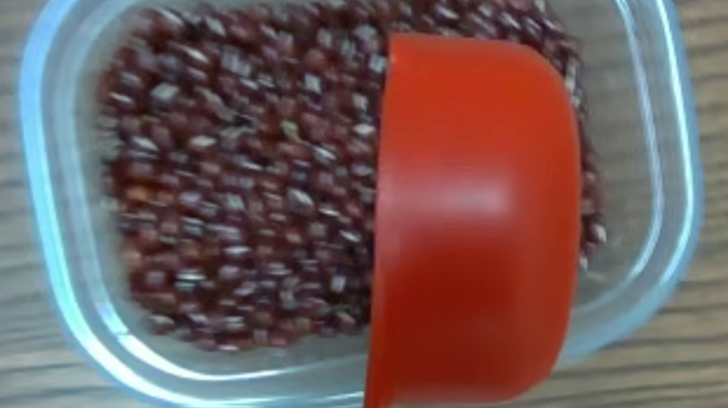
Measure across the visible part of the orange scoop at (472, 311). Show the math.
True span ≈ 2.8 cm
Edges: (371, 305), (568, 318)
Apparent span = √((568 - 371)² + (318 - 305)²) = 197 px
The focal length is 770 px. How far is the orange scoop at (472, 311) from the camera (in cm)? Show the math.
Distance = focal length · true span / apparent span = 770 · 2.8 / 197 = 10.9 cm
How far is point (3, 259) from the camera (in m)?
0.242
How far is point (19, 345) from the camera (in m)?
0.243
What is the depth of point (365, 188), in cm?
21.0
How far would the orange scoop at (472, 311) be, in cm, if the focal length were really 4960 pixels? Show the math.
Distance = focal length · true span / apparent span = 4960 · 2.8 / 197 = 70.5 cm
